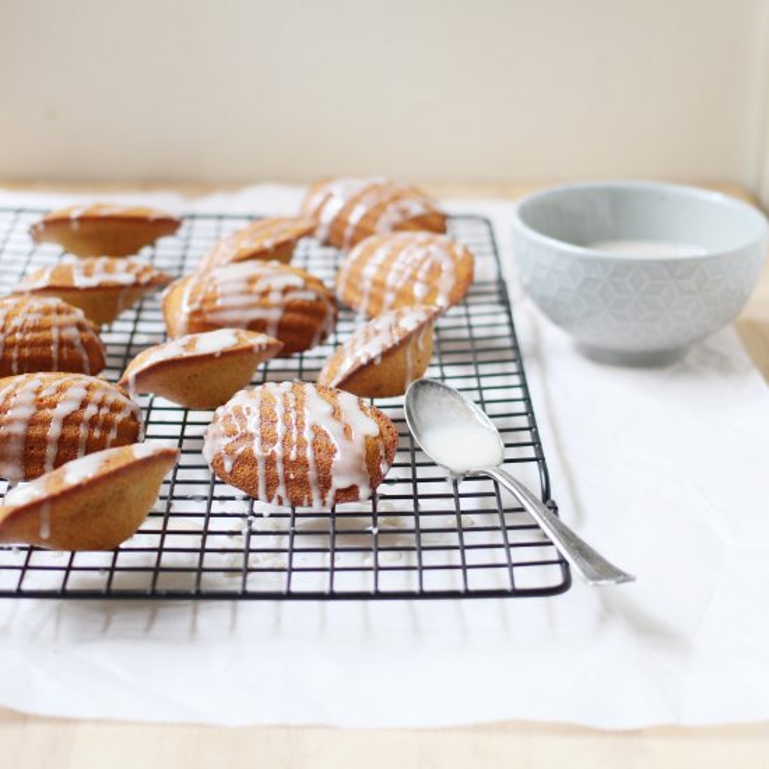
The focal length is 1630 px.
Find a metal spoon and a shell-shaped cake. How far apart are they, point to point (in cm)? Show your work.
Metal spoon: at (484, 457), depth ≈ 64.3 cm
Shell-shaped cake: at (301, 445), depth ≈ 61.6 cm
Offset in the image plane ≈ 7.1 cm
Depth offset = 64.3 - 61.6 = 2.7 cm
Straight-line distance = √(offset in the image plane² + depth offset²) = √(7.1² + 2.7²) = 7.6 cm
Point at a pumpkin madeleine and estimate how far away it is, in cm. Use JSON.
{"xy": [253, 304], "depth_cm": 73.6}
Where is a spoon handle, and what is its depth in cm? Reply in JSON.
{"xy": [561, 534], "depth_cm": 58.6}
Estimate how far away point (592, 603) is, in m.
0.589
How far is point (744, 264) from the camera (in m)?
0.726
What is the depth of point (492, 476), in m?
0.629
